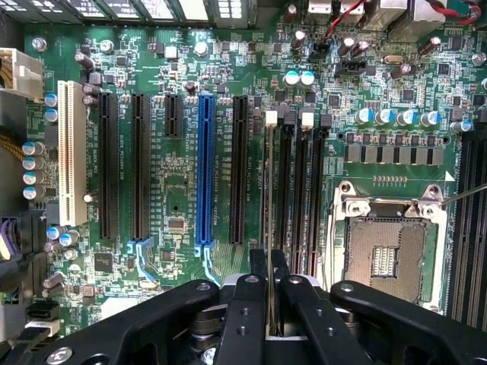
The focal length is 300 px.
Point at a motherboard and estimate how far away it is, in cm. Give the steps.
Location: (200, 147)
Edge pixels: (29, 180), (459, 155)
Size in pixels = sqrt((459 - 29)**2 + (180 - 155)**2) = 431 px
Real size ~ 26.9 cm
Depth = focal length * real size / size in pixels = 300 * 26.9 / 431 = 18.7 cm
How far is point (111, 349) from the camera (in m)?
0.073
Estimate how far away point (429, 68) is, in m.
0.183
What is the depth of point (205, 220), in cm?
18.4
